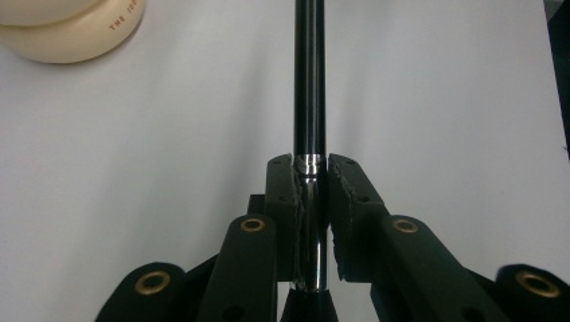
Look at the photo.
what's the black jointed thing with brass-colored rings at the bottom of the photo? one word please gripper
Please determine whether the white table cover at (436, 101) is closer to the camera than the point at (504, 262). No
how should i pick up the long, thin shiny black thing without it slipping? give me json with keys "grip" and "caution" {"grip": "squeeze it gently from both sides, near its middle", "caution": "it's smooth and round, so keep it from twisting or rolling away"}
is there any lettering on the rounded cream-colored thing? yes, there is
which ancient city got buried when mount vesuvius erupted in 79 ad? pompeii
